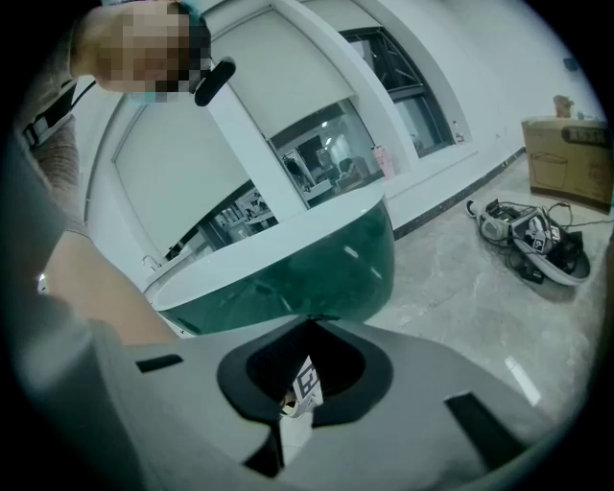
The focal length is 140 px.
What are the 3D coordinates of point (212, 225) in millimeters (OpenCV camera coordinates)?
(-1000, -190, 1357)

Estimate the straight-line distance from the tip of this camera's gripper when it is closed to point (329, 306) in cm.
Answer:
41.2

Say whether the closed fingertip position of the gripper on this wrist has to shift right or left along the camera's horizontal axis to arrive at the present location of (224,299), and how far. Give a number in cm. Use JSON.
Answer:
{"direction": "left", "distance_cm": 24.7}

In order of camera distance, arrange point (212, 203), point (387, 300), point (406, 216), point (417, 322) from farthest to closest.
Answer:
point (212, 203) → point (406, 216) → point (387, 300) → point (417, 322)

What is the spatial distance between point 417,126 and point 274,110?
135.8cm

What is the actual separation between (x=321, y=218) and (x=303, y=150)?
706mm

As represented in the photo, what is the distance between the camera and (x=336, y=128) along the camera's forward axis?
1057mm

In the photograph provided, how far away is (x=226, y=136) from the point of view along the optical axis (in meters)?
0.782

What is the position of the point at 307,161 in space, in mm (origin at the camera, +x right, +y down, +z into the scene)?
(-7, -724, 1177)

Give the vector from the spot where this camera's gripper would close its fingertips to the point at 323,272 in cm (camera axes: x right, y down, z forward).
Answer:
(5.2, 3.2, 31.3)

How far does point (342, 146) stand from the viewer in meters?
1.120

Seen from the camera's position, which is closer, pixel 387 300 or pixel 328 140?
pixel 387 300

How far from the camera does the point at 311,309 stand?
1.516ft

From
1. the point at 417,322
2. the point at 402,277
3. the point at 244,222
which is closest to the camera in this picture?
the point at 417,322

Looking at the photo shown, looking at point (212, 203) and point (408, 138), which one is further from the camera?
point (212, 203)

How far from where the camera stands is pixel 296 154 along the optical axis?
1.150 m

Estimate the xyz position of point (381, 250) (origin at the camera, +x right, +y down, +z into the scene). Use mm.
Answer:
(249, 23, 466)

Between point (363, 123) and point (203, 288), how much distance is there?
70.37 inches

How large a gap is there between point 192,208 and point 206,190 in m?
0.242

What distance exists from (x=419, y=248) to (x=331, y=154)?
3.363 feet

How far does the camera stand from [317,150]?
1.135 metres

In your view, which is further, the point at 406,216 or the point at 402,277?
the point at 406,216

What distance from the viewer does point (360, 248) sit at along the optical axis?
42.4 cm

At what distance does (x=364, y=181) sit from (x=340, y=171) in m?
0.234

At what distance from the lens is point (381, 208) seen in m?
0.435

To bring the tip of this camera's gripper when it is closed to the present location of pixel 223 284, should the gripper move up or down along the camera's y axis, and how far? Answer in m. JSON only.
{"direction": "down", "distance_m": 0.065}

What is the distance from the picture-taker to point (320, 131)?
3.516ft
